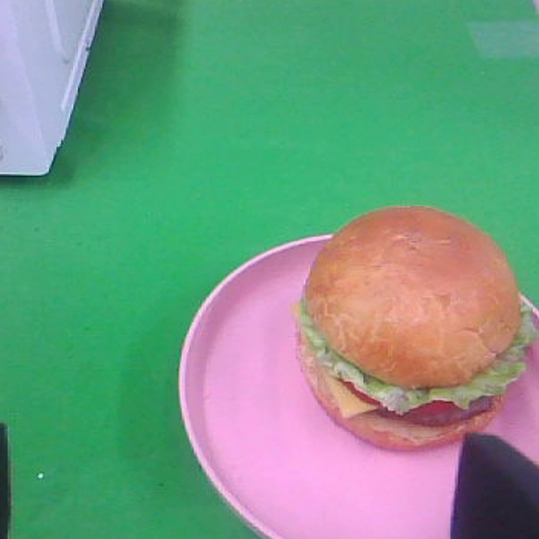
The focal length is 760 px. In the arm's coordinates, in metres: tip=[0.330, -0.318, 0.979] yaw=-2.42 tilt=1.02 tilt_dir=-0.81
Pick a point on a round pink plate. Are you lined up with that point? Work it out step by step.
Round pink plate: at (271, 448)
Going straight down, the gripper lands: below the picture
Offset right in the picture ≈ 0.007 m
Offset up in the picture ≈ 0.119 m
Picture right, in the arm's axes = (cos(yaw), sin(yaw)) = (cos(-2.42), sin(-2.42)) = (-0.751, -0.661)
Picture up, in the arm's axes = (-sin(yaw), cos(yaw)) = (0.661, -0.751)
Move = offset right × picture right + offset up × picture up = 0.007 × (-0.751, -0.661) + 0.119 × (0.661, -0.751) = (0.073, -0.094) m
Target = tip + move = (0.330, -0.318) + (0.073, -0.094) = (0.403, -0.412) m
Length of the move = √(0.073² + (-0.094)²) = 0.119 m
Lined up (within 0.02 m)? 0.119 ≥ 0.02, so no
